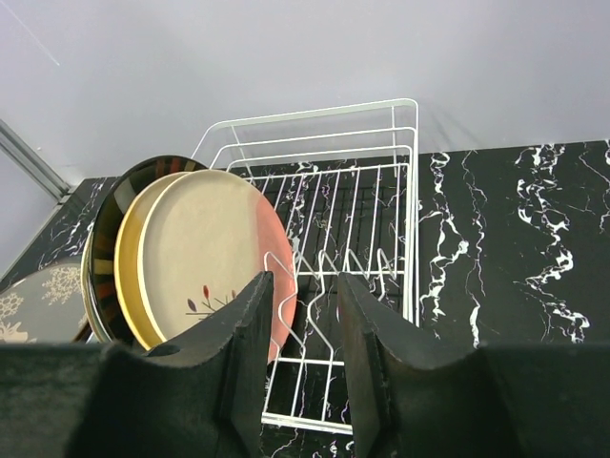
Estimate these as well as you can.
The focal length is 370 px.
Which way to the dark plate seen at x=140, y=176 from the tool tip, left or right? left
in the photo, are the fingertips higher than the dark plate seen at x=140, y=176 no
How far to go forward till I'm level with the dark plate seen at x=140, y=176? about 7.1 inches
